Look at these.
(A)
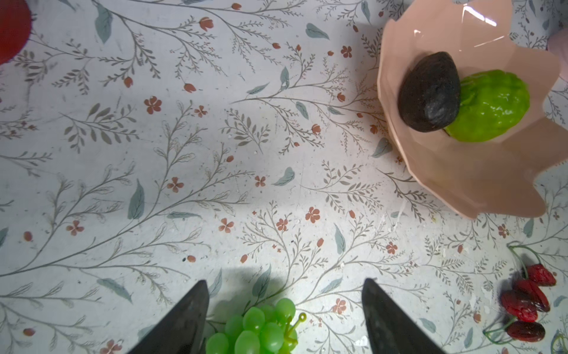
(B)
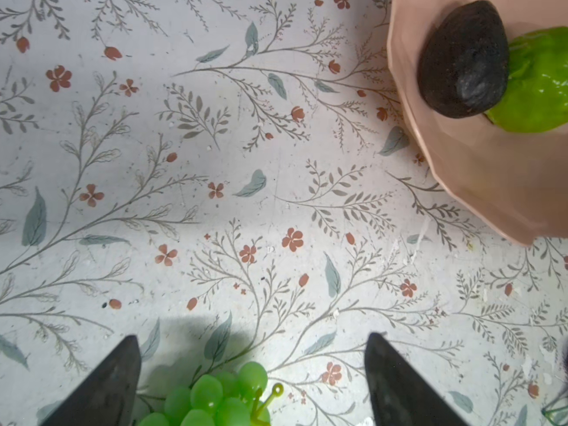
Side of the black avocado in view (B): right.
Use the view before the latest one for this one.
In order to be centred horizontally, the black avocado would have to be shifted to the left.
